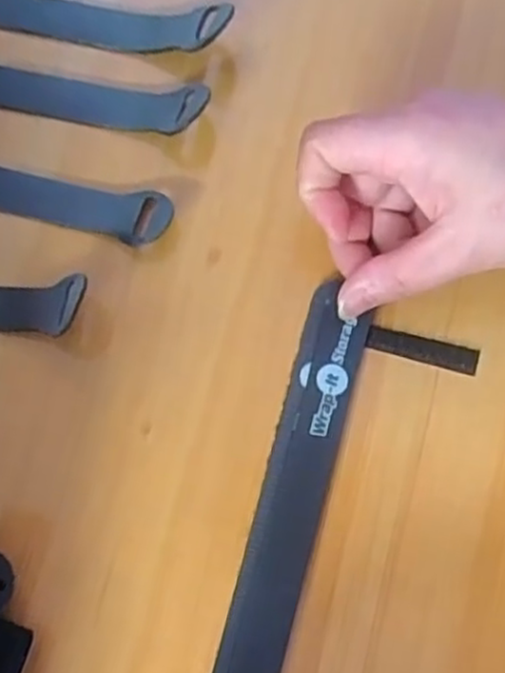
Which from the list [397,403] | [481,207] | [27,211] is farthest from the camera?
[27,211]

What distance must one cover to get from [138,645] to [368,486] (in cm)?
11.2

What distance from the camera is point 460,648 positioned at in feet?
0.838

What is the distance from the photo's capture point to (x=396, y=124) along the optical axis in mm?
257

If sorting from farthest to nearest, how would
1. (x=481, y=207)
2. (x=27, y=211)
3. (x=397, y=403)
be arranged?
(x=27, y=211) → (x=397, y=403) → (x=481, y=207)

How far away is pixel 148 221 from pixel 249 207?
0.146 ft

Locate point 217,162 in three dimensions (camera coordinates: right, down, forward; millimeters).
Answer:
(-15, -75, 326)

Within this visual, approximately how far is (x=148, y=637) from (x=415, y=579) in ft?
0.356

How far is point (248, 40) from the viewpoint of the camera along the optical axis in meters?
0.354

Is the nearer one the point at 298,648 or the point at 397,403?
the point at 298,648

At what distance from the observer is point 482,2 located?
1.168ft

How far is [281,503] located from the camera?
274mm

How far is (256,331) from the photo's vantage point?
298 millimetres

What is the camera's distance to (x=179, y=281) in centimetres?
30.7

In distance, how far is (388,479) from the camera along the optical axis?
0.274m

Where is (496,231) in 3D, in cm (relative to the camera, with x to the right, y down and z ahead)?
(8.7, -3.5, 25.3)

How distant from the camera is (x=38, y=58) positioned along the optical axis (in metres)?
0.349

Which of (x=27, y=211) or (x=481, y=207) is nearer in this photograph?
(x=481, y=207)

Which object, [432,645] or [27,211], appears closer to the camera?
[432,645]

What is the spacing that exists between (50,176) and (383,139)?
15.2 cm

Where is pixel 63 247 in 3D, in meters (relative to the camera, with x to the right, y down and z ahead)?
(-0.083, -0.037, 0.316)

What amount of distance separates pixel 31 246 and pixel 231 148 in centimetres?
10.0

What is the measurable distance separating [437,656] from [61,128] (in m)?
0.281
